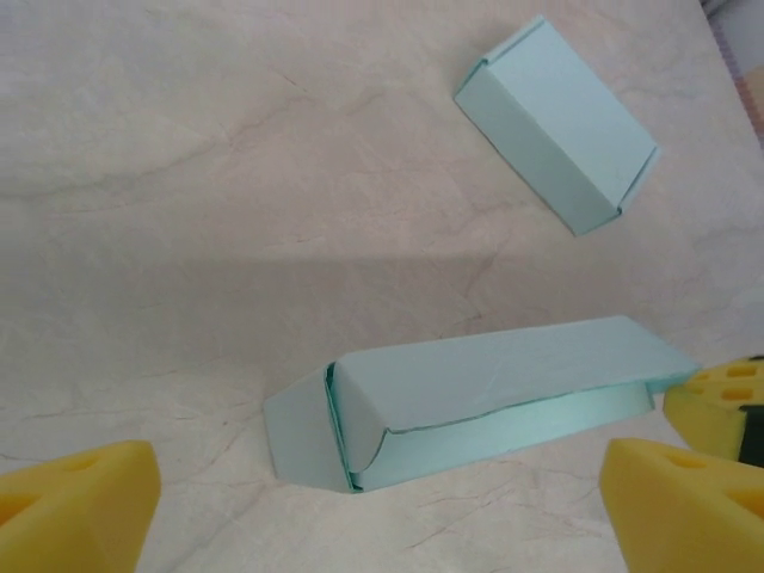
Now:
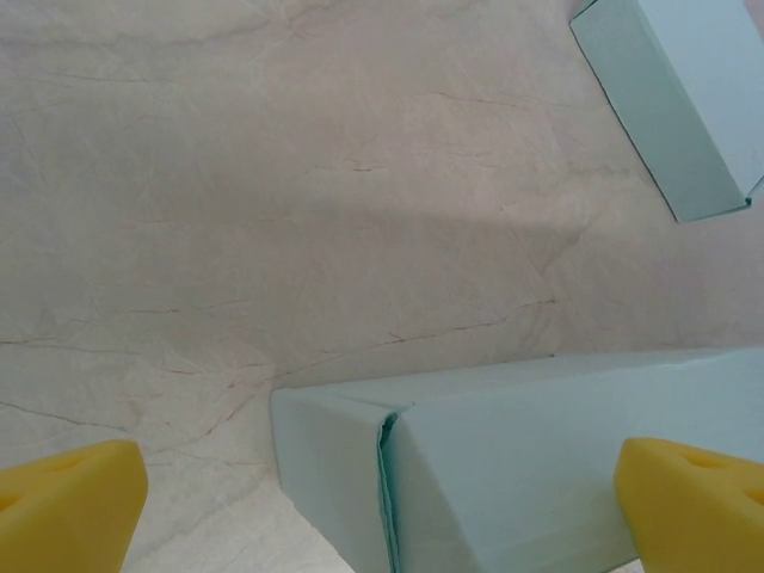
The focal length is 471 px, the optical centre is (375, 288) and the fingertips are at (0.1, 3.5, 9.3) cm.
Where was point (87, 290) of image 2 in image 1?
[104, 366]
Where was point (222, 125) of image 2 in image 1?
[190, 226]
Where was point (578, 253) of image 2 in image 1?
[494, 275]
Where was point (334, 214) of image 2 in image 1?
[287, 278]
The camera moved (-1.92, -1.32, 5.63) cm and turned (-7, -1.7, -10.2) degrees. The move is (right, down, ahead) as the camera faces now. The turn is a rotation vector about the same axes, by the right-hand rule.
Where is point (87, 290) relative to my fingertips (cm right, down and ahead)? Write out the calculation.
Match in image 1: (104, 366)
Lens distortion: small
Without the rotation = (104, 366) rotated by (7, 1.7, 10.2) degrees = (120, 261)
Parallax in x = 120 - 87 = 33 px
Pixels from centre = 120 - 375 = -255 px
Depth = (focal length * move right - pixels from centre * move ahead) / parallax = (471 * (-1.92) - (-255) * 5.63) / 33 = (-904.32 - (-1435.65)) / 33 = 531.33 / 33 = 16.1 cm
Right of the camera = (x - centre x) * depth / focal length = (87 - 375) * 16.1 / 471 = -9.8 cm
Down from the camera = (y - centre y) * depth / focal length = (290 - 288) * 16.1 / 471 = 0.1 cm
Offset = (right, down, depth) - fingertips = (-9.8, 0.1, 16.1) - (0.1, 3.5, 9.3) = (-9.9, -3.4, 6.8) cm
Between the fingers? no
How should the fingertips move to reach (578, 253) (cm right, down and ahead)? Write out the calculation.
Match in image 1: (494, 275)
Lens distortion: small
Without the rotation = (494, 275) rotated by (7, 1.7, 10.2) degrees = (516, 240)
Parallax in x = 516 - 578 = -62 px
Pixels from centre = 516 - 375 = 141 px
Depth = (focal length * move right - pixels from centre * move ahead) / parallax = (471 * (-1.92) - 141 * 5.63) / (-62) = (-904.32 - 793.83) / (-62) = -1698.15 / (-62) = 27.4 cm
Right of the camera = (x - centre x) * depth / focal length = (578 - 375) * 27.4 / 471 = 11.8 cm
Down from the camera = (y - centre y) * depth / focal length = (253 - 288) * 27.4 / 471 = -2.0 cm
Offset = (right, down, depth) - fingertips = (11.8, -2.0, 27.4) - (0.1, 3.5, 9.3) = (11.7, -5.5, 18.1) cm
Between the fingers? no
